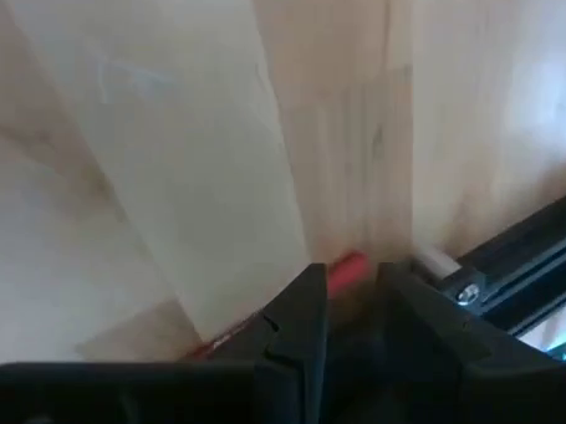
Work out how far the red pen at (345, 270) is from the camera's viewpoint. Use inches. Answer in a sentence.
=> In camera coordinates, the red pen at (345, 270) has a depth of 5.8 in.
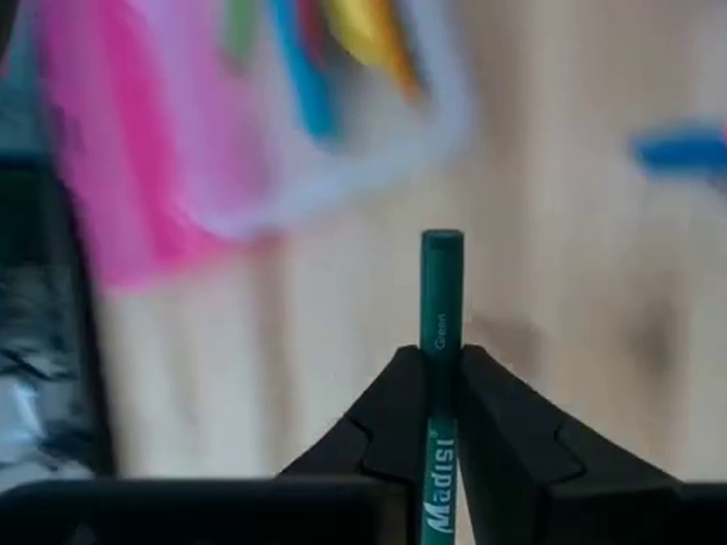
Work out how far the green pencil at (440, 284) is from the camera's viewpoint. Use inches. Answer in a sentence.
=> In camera coordinates, the green pencil at (440, 284) has a depth of 3.8 in.
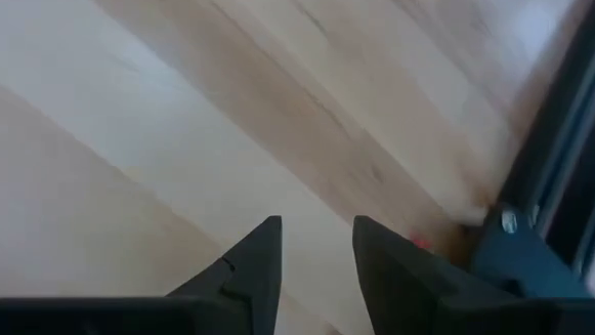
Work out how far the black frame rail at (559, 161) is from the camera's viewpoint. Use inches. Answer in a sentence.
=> In camera coordinates, the black frame rail at (559, 161) has a depth of 8.4 in.
